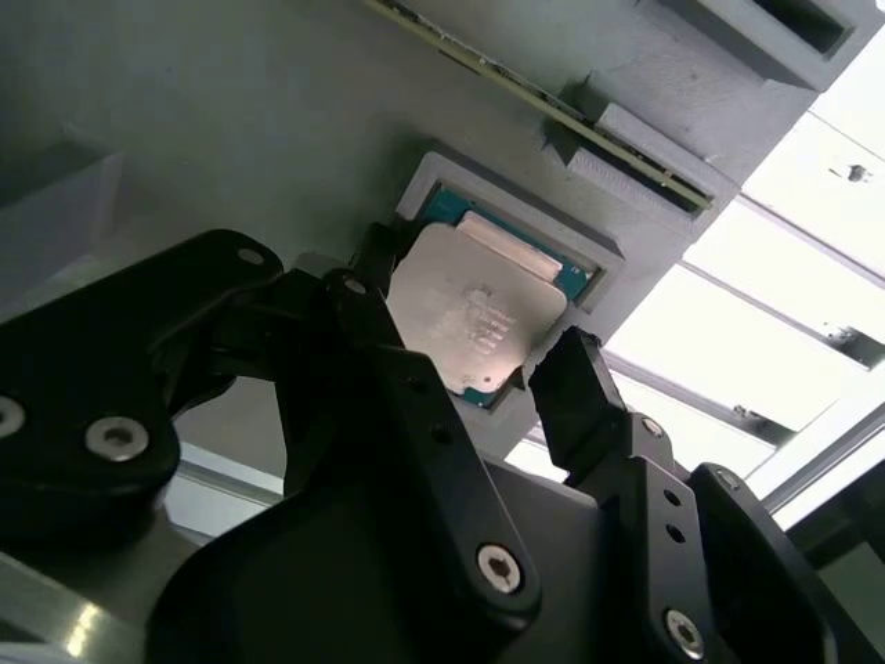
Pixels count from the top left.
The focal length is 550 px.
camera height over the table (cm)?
The camera is at 14.1 centimeters.
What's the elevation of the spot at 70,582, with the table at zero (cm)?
Its height is 10.9 centimeters.
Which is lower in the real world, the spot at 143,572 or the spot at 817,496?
The spot at 817,496 is lower.
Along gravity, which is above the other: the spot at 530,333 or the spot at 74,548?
It's the spot at 74,548.
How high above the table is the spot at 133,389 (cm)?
Its height is 8.9 centimeters.
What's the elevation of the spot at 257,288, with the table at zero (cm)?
Its height is 5.5 centimeters.
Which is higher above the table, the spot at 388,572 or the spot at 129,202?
It's the spot at 388,572.
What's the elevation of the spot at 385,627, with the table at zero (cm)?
Its height is 10.9 centimeters.
